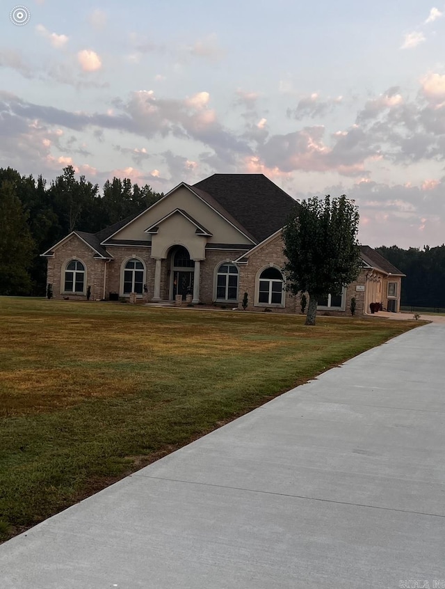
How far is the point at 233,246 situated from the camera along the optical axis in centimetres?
4494

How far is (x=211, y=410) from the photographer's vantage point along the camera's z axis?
328 inches

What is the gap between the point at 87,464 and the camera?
5699mm

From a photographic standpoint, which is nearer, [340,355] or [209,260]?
[340,355]

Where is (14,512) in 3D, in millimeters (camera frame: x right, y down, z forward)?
(-1490, 1555, 4500)

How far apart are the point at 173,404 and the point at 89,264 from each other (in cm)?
3952

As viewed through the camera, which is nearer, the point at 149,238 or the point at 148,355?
the point at 148,355

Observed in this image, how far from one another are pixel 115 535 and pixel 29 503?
3.10ft

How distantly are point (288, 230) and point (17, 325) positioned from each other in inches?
541

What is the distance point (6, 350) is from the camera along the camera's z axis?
14297 mm

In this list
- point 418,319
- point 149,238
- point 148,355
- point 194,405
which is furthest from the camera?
point 149,238

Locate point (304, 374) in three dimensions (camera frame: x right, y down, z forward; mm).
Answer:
(1587, 1533, 12109)

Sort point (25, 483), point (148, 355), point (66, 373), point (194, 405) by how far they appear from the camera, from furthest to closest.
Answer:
point (148, 355)
point (66, 373)
point (194, 405)
point (25, 483)

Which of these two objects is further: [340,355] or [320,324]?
[320,324]

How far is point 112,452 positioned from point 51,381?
176 inches

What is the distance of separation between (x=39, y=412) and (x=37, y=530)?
12.8ft

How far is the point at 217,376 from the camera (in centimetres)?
1132

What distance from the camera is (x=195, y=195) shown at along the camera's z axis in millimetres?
45750

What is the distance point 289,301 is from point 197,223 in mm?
8952

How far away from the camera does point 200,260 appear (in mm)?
45062

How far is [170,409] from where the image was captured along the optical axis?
27.0 feet

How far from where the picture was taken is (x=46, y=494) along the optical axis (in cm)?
488

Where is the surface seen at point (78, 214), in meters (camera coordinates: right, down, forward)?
(-18.13, -10.14, 79.38)
